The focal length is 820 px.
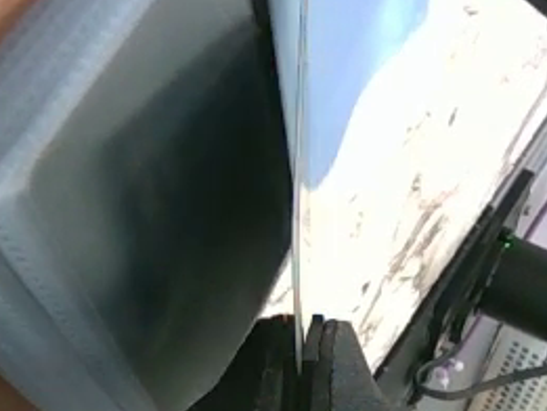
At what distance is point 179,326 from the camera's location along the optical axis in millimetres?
130

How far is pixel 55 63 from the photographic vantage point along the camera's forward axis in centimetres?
8.9

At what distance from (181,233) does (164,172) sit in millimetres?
13

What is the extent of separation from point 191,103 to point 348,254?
16.9 centimetres

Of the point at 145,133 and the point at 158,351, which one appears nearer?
the point at 145,133

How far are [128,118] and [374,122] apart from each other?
0.150 metres

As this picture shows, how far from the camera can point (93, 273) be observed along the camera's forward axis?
0.339 ft

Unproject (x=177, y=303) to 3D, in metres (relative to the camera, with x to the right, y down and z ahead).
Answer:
(-0.015, 0.015, 0.127)

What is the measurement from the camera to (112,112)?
96mm

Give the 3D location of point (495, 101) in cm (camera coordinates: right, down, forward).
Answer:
(11.1, -5.2, 40.4)

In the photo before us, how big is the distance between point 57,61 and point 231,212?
5.1cm

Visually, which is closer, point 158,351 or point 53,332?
point 53,332

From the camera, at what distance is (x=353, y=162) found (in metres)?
0.238

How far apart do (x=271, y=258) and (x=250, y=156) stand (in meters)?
0.030

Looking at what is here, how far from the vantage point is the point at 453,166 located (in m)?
0.377

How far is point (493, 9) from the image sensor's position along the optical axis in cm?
31.7

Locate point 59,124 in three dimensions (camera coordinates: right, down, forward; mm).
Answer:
(-22, -8, 89)

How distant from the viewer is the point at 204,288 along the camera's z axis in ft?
0.441

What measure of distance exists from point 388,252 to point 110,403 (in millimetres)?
218

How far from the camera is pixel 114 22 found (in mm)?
92
